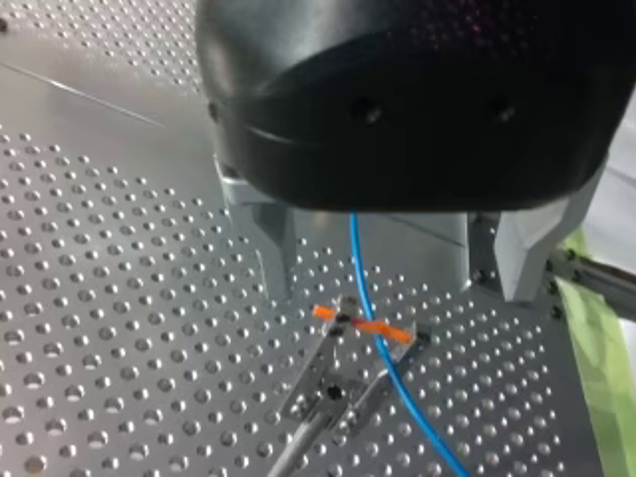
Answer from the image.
Q: Estimate how far pixel column 189, row 130 lies from pixel column 468, row 400 in the physical scene. [mm] Answer in a sentence.
A: I get 298mm.
Q: Estimate how far pixel column 529, row 354 lies from pixel column 159, row 50 in the physical scene. [mm] Answer in a sentence.
A: I get 414mm.
Q: Estimate how far pixel column 382, row 233 lies from pixel column 8, row 416 in the physical scene. [mm] Answer in a sentence.
A: I get 290mm.
Q: What's the distance to pixel column 432, row 263 from the camera position in mm? Tell me briefly.
A: Close to 481mm.
Q: From the camera, how far is pixel column 159, row 50 in mm? Tell me briefly.
A: 564mm from the camera.
Q: From the camera, how far is pixel column 189, row 130 in mm? Tell me briefly.
A: About 495mm from the camera.
